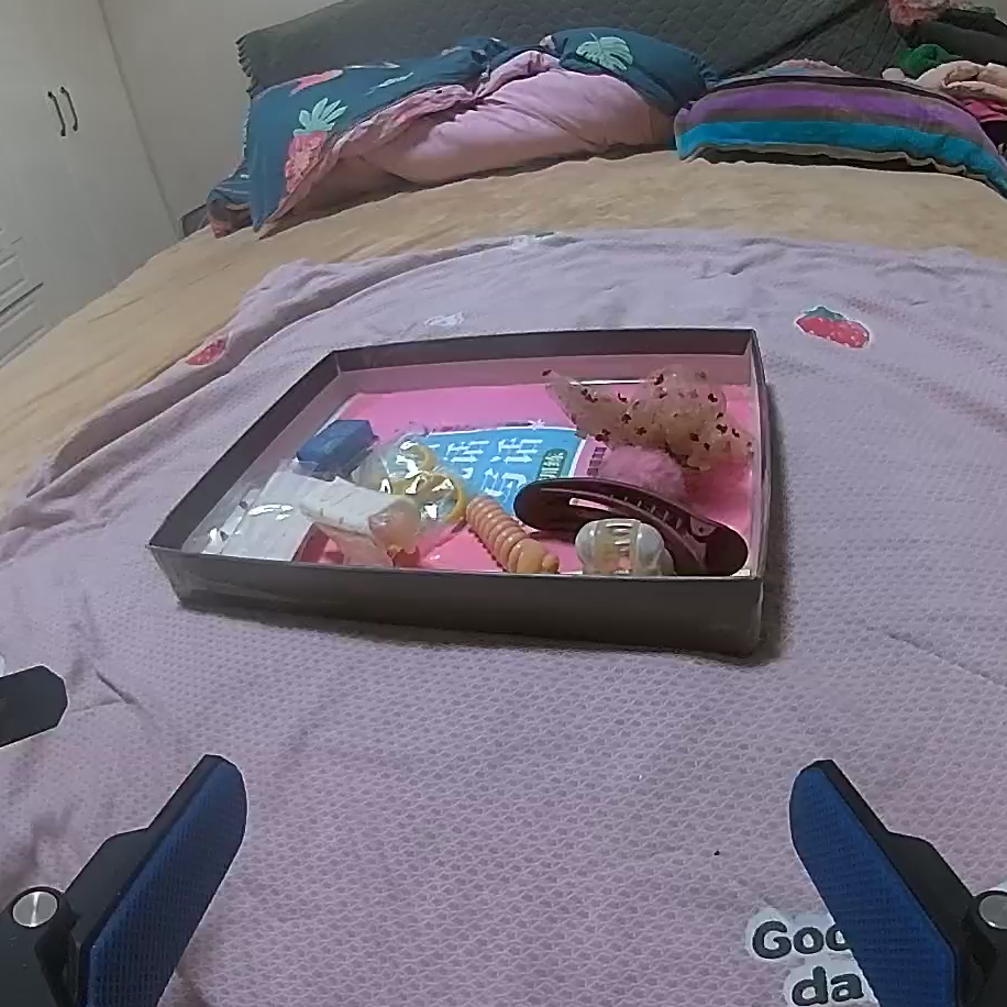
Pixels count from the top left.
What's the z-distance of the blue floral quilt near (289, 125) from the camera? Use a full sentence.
In this image, the depth of the blue floral quilt near (289, 125) is roughly 113.4 centimeters.

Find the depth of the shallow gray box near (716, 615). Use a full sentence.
The camera depth at the shallow gray box near (716, 615) is 24.5 centimeters.

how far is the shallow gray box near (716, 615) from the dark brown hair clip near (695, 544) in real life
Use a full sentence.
Between the dark brown hair clip near (695, 544) and the shallow gray box near (716, 615), the distance is 3.2 centimeters.

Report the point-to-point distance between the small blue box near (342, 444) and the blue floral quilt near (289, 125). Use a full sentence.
Between the small blue box near (342, 444) and the blue floral quilt near (289, 125), the distance is 121.5 centimeters.

